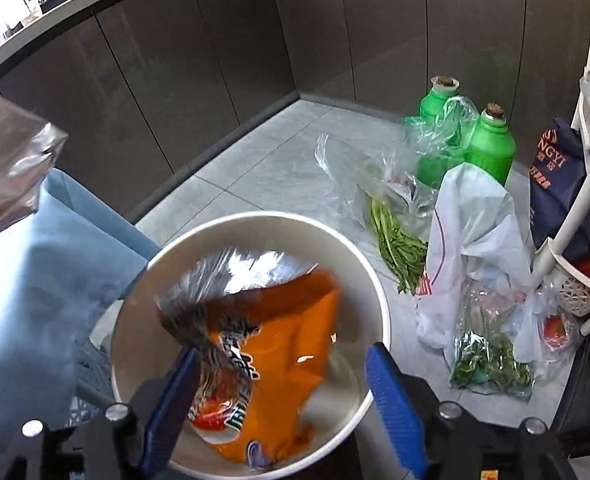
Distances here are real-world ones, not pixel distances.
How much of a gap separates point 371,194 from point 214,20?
0.814 metres

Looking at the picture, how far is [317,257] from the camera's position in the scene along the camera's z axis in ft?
0.829

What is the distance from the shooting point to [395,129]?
1116 mm

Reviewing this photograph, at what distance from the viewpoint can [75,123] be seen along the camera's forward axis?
706 mm

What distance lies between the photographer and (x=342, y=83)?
3.801 ft

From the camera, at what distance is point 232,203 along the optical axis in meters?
0.997

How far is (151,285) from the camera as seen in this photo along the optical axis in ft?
0.753

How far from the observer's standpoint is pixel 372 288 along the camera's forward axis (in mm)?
192

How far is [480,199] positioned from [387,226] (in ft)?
0.897

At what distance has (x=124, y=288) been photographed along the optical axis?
0.653ft

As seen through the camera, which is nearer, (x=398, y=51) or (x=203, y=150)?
(x=398, y=51)

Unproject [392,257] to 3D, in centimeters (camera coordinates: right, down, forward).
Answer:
(23.5, 3.8, 72.8)

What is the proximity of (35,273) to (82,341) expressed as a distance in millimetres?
54

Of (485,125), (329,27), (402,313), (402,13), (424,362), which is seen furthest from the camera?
(329,27)

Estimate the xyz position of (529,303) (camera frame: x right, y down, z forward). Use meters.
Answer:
(0.498, 0.120, 0.518)

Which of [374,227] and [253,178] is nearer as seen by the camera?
[374,227]

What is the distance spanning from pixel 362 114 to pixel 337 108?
0.124 meters

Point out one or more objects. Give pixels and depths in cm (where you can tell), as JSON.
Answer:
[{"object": "orange snack bag", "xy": [274, 343]}, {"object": "white bag", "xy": [468, 236], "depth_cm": 57.3}, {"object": "white bin", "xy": [373, 282], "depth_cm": 18.9}]
